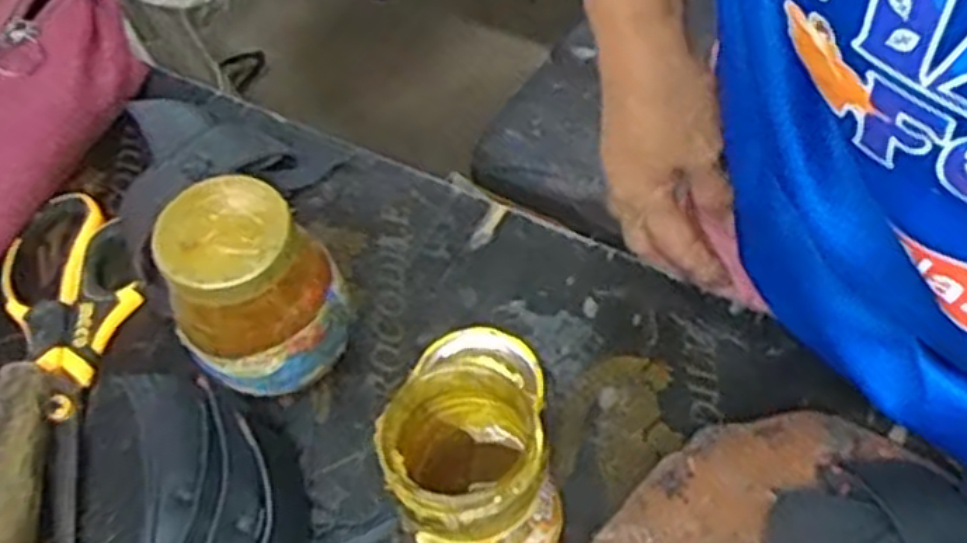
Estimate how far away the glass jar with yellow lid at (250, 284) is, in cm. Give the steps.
Edge pixels: (178, 193), (316, 382)
Actual size: about 9.9 cm
Size in pixels = sqrt((316 - 178)^2 + (382 - 193)^2) = 234 px
Focal length: about 990 px
Depth = focal length * actual size / size in pixels = 990 * 9.9 / 234 = 41.9 cm
